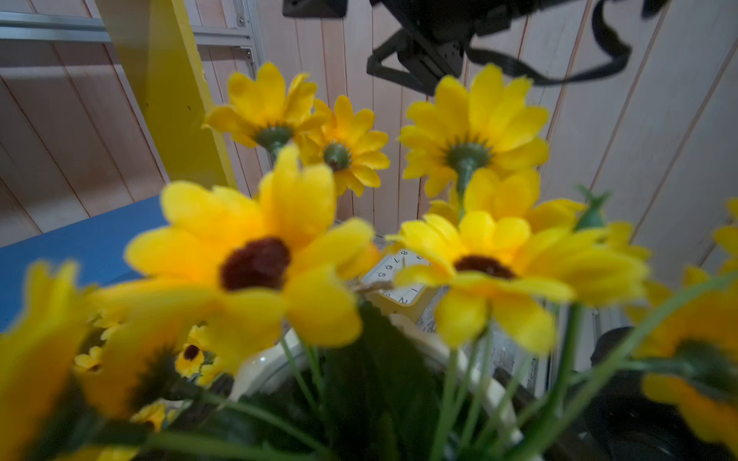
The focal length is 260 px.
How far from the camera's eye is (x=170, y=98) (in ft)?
1.032

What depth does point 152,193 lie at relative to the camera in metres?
0.554

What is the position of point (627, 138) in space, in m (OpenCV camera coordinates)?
(0.357, -0.123, 0.347)

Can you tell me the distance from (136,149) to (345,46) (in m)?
0.462

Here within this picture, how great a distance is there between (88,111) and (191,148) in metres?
0.303

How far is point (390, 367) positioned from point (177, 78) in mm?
356

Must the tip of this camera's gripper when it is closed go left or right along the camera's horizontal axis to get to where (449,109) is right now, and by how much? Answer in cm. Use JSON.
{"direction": "right", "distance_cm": 3.7}

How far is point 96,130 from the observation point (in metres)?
0.466

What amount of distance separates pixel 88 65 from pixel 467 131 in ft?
2.146

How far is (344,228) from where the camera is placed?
0.066m

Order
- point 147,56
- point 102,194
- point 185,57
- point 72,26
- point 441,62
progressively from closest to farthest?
point 441,62, point 185,57, point 147,56, point 72,26, point 102,194

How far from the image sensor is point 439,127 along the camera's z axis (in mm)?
113

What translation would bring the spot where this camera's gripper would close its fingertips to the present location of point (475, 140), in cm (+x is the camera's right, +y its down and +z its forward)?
(4.8, -8.8, 1.4)

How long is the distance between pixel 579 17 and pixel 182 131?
0.523 metres

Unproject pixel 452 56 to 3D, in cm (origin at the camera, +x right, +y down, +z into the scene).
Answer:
(6.4, -11.9, 18.3)

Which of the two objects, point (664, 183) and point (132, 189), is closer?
point (664, 183)

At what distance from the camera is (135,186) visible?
1.732ft

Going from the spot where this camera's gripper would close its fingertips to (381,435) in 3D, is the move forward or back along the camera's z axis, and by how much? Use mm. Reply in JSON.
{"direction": "back", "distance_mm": 28}

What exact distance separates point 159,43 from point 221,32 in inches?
14.74

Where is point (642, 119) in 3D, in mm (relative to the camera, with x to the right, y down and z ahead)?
(360, -141, 333)

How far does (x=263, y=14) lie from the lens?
591 mm

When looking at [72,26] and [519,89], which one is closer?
[519,89]

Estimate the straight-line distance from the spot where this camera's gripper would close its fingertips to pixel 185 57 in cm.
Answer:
32.5

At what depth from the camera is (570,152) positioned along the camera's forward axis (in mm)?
386

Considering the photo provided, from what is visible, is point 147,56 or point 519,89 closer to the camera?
point 519,89

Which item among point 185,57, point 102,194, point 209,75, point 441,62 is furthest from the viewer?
point 209,75

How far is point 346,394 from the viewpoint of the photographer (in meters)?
0.075
